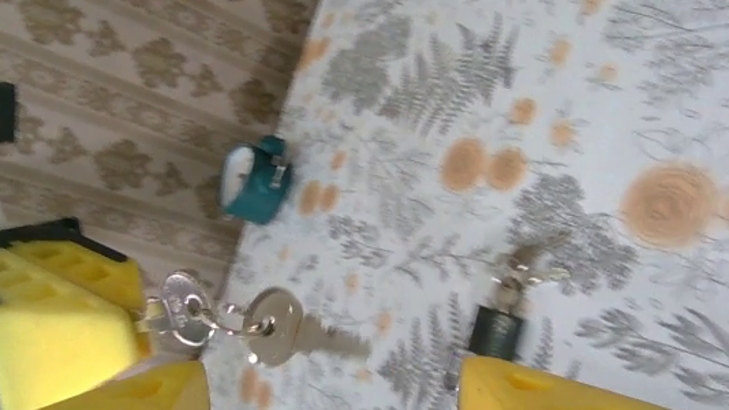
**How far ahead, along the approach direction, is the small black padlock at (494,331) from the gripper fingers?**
6.6 in forward.

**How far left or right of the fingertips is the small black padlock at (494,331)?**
About 3.8 in right.

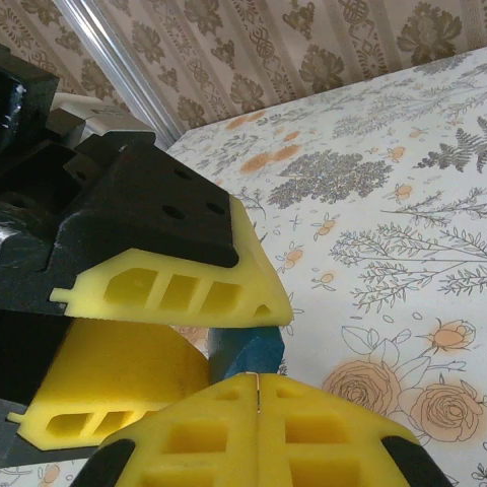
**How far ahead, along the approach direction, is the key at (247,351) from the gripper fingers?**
0.6 in forward.

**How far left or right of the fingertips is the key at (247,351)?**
About 0.1 in left.

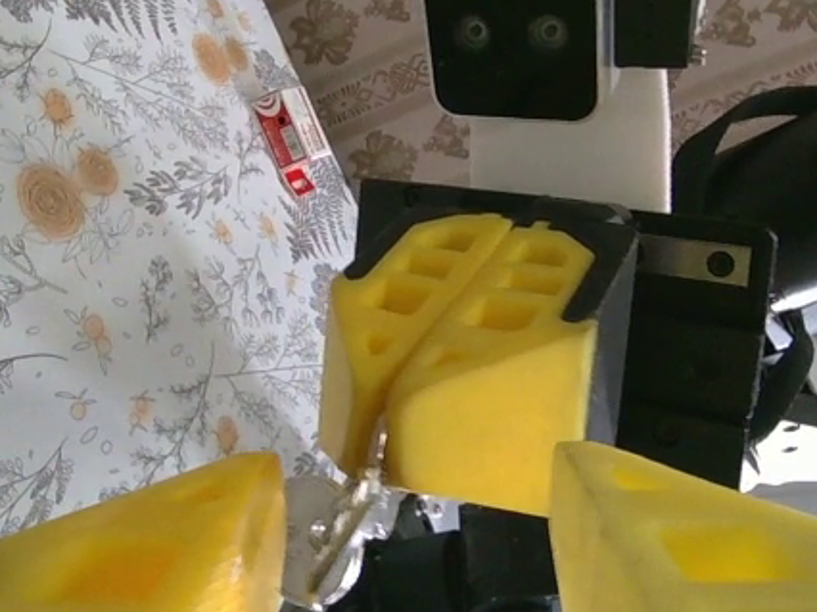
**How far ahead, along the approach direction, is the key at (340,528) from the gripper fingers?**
0.3 in forward.

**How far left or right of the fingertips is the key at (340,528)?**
About 0.4 in left.

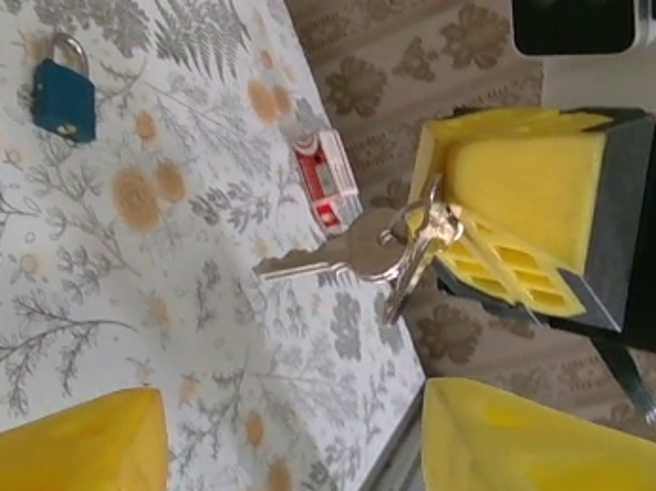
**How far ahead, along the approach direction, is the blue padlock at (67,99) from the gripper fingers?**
11.8 in forward.

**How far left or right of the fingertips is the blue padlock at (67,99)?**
About 4.7 in left.

